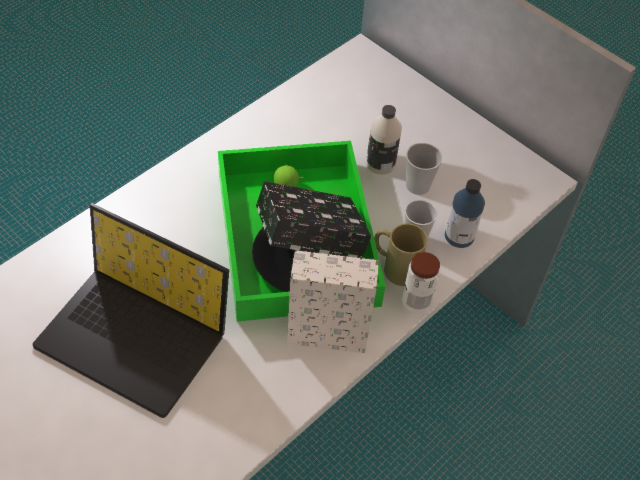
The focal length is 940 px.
In this image, the depth of the mug at <397, 258> is roughly 1.91 metres.
In this image, the depth of the bottle at <384, 141> is roughly 2.08 metres.
In this image, the depth of the box at <312, 221> is roughly 1.87 metres.
